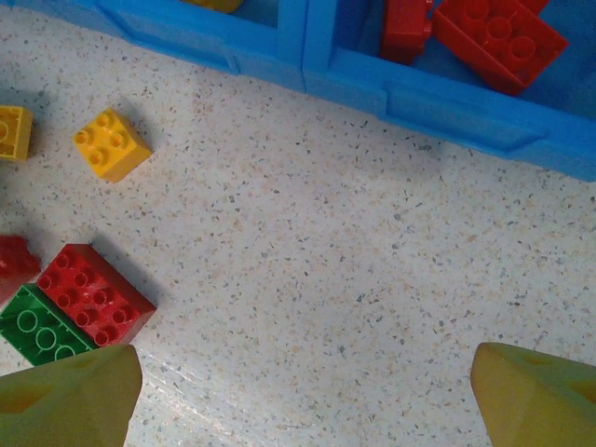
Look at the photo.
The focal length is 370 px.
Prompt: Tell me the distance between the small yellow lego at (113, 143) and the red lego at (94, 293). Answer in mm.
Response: 88

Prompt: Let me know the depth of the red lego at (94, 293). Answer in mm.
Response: 208

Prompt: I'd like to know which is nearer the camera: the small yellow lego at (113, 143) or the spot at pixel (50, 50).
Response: small yellow lego at (113, 143)

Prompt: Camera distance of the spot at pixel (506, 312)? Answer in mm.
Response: 204

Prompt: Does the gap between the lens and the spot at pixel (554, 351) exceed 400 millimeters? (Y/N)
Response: N

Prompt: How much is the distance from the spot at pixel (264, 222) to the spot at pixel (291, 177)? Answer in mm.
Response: 32

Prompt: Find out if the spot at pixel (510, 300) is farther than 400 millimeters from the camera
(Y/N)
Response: N

